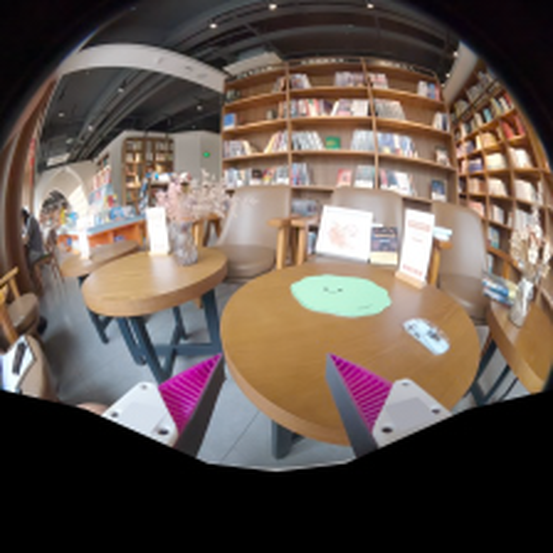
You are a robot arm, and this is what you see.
Find the depth of the surface at x=366, y=109. Answer in cm.

Approximately 146.9 centimeters.

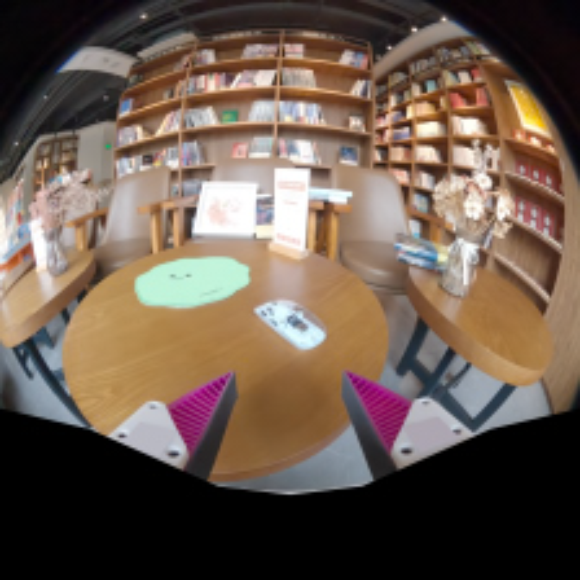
Find the depth of the surface at x=428, y=177. Answer in cm.

Approximately 223.4 centimeters.

